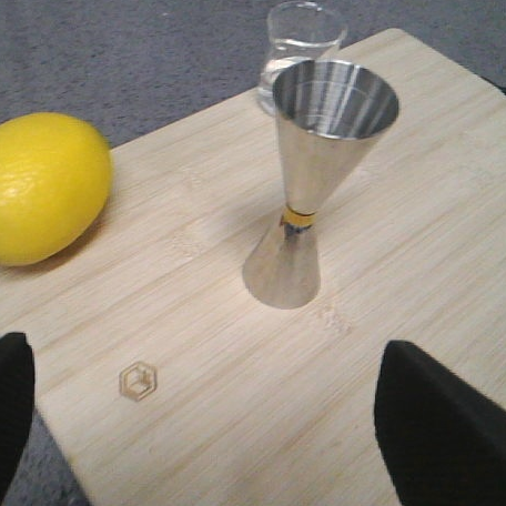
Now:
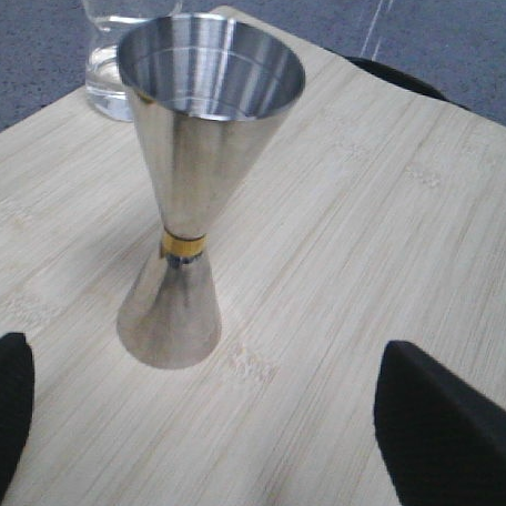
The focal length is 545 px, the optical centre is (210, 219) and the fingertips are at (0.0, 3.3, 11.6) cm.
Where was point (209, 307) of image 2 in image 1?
[309, 270]
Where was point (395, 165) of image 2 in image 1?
out of view
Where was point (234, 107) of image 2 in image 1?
[350, 125]
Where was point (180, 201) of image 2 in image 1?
[298, 187]
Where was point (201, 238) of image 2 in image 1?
[311, 215]
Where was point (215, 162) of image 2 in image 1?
[324, 165]
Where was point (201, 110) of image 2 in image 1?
[325, 125]
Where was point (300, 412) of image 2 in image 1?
[363, 361]
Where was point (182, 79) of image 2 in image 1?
[316, 102]
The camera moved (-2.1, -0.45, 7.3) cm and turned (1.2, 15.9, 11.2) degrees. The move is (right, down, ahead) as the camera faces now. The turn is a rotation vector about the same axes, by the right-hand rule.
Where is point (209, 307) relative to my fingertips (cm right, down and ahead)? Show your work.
Match in image 1: (309, 270)
Lens distortion: small
With the camera's turn undone = (309, 270) rotated by (-1.2, -15.9, -11.2) degrees = (167, 275)
Shift in x = 167 - 209 = -42 px
Pixels from centre = 167 - 210 = -43 px
Depth = (focal length × move right - pixels from centre × move ahead) / shift = (545 × (-2.1) - (-43) × 7.3) / (-42) = (-1144.5 - (-313.9)) / (-42) = -830.6 / (-42) = 19.8 cm
Right of the camera = (x - centre x) × depth / focal length = (209 - 210) × 19.8 / 545 = 0.0 cm
Down from the camera = (y - centre y) × depth / focal length = (307 - 219) × 19.8 / 545 = 3.2 cm
Offset = (right, down, depth) - fingertips = (0.0, 3.2, 19.8) - (0.0, 3.3, 11.6) = (0.0, -0.1, 8.2) cm
Would closing now pinch that exact spot? no
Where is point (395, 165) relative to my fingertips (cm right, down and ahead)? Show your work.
Match in image 1: out of view, so can't triangulate
Estimated depth ≈ 30.7 cm
Right of the camera = (x - centre x) × depth / focal length = (395 - 210) × 30.7 / 545 = 10.4 cm
Down from the camera = (y - centre y) × depth / focal length = (165 - 219) × 30.7 / 545 = -3.0 cm
Offset = (right, down, depth) - fingertips = (10.4, -3.0, 30.7) - (0.0, 3.3, 11.6) = (10.4, -6.3, 19.1) cm
Would closing now pinch that exact spot? no
